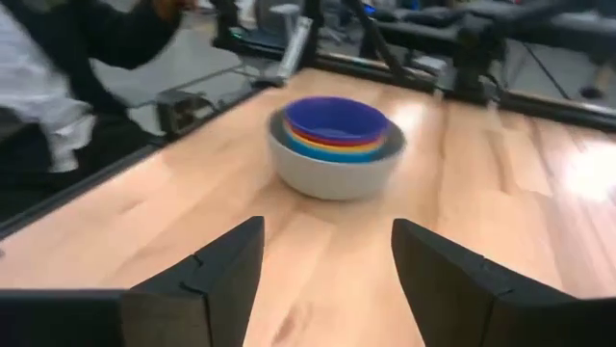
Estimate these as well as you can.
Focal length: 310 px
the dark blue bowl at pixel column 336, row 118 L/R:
right
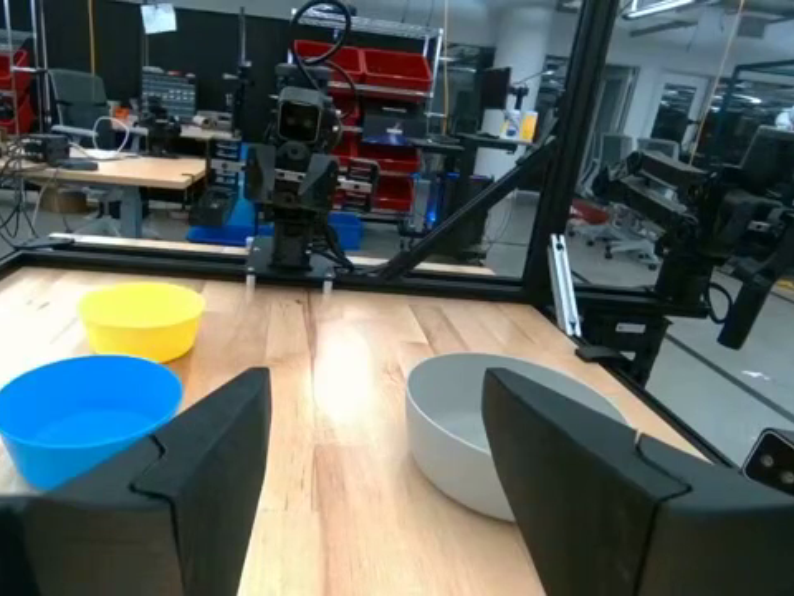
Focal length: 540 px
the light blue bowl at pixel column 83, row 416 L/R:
left
